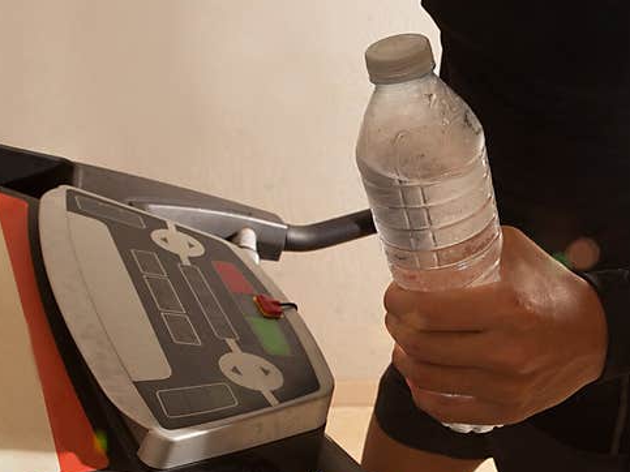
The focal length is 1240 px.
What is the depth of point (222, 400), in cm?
71.9
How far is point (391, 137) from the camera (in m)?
0.692
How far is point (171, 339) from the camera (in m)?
0.745
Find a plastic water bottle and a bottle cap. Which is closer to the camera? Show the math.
Plastic water bottle: at (428, 175), depth ≈ 70.0 cm
Bottle cap: at (399, 59), depth ≈ 63.4 cm
Comparison: 63.4 < 70.0
Closer: bottle cap
